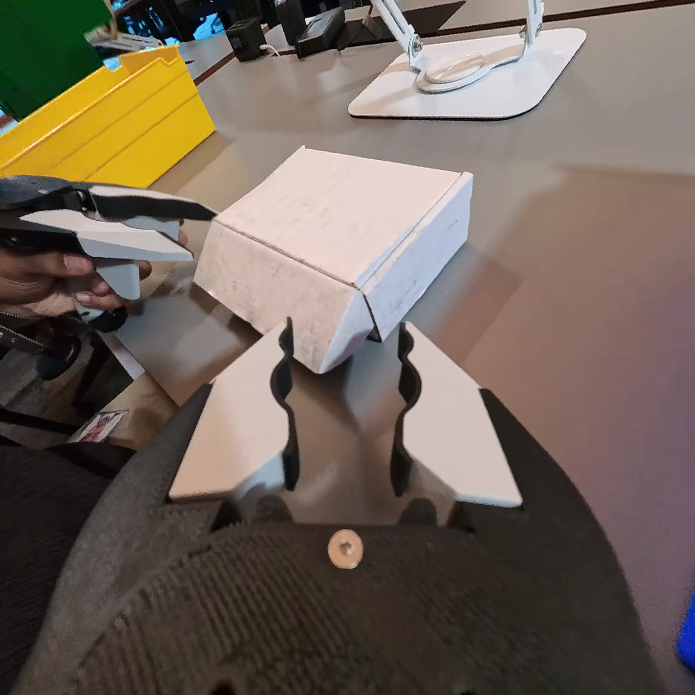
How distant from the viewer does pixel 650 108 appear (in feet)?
0.761

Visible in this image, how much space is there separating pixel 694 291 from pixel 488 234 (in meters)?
0.116

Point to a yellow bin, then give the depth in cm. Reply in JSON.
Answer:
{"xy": [109, 120], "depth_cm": 37.8}

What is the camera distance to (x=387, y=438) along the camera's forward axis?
6.54 inches

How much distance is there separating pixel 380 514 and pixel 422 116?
0.385 metres

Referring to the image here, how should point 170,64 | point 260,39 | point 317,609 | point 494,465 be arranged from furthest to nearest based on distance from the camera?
point 260,39 > point 170,64 > point 494,465 > point 317,609

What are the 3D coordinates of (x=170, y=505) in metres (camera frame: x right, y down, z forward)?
(-0.036, 0.033, 0.060)

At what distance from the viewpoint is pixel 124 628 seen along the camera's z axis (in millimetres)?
41

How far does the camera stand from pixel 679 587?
0.357ft

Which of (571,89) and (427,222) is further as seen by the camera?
(571,89)

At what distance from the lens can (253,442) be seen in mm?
73

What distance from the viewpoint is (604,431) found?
0.456 feet

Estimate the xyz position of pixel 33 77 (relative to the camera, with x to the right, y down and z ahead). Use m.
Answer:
(-0.827, -0.712, 0.768)

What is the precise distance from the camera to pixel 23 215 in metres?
0.190

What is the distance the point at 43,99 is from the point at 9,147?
1.983 feet

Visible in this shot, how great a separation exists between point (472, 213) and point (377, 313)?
13.5cm

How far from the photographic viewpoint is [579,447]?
0.456 feet

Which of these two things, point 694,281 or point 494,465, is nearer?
point 494,465
